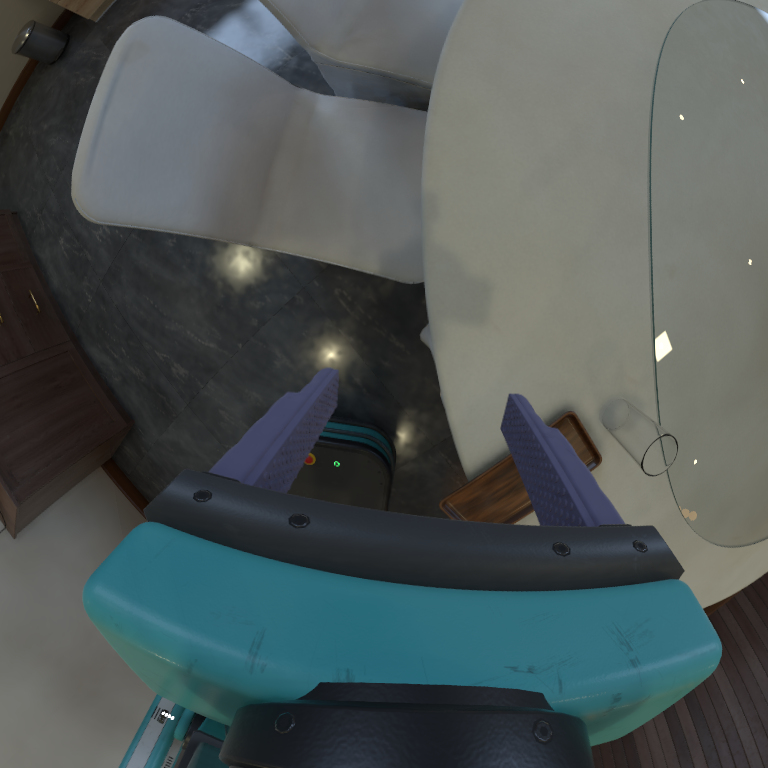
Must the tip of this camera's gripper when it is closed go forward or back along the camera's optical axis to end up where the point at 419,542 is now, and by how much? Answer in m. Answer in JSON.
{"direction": "back", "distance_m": 0.139}

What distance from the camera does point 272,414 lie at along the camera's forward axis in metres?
0.140

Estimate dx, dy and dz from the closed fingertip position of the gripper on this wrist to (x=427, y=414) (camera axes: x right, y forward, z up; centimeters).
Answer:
(14.6, 115.0, -10.9)

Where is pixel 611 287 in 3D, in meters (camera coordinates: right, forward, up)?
(0.341, 0.439, 0.145)

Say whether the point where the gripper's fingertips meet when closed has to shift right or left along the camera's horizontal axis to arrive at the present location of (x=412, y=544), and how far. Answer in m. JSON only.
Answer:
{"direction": "left", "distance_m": 0.017}

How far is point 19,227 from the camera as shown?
121.4cm

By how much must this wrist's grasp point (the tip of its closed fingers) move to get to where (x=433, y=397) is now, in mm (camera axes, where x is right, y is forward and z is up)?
(166, 1124, -42)

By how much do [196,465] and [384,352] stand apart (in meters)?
1.126

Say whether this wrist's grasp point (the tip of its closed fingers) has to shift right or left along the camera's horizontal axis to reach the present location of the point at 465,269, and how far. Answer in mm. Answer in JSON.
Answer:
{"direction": "right", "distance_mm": 90}

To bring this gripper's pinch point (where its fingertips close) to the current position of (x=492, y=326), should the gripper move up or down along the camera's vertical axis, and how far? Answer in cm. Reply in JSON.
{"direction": "up", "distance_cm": 9.1}

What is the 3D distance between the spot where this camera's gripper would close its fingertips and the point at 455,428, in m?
0.348

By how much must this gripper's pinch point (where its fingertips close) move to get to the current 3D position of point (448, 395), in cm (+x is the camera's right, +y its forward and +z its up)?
(7.4, 31.5, -0.8)

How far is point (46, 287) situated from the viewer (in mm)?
1332

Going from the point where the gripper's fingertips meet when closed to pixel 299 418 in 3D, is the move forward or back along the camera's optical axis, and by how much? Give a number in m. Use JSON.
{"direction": "back", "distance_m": 0.067}

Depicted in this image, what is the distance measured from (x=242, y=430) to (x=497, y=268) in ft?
4.397

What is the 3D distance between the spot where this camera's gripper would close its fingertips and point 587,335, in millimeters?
394

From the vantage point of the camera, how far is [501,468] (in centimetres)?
54.7

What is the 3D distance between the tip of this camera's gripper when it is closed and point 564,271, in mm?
375

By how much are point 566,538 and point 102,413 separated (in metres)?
1.957

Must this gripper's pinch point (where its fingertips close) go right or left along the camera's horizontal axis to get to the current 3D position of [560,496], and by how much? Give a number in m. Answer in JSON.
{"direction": "right", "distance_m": 0.041}
